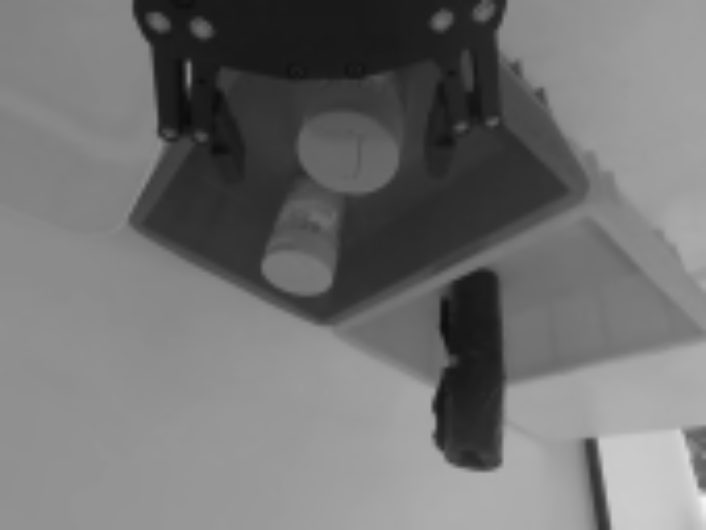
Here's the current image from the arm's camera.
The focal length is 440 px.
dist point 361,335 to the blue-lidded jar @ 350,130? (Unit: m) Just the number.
0.228

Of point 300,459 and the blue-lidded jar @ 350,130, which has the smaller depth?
blue-lidded jar @ 350,130

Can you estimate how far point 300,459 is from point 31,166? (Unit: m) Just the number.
0.330

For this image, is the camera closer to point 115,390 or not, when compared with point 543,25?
No

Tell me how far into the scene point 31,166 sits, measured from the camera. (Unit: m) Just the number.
0.306

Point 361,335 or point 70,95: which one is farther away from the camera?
point 361,335

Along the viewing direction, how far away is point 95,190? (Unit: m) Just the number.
0.321

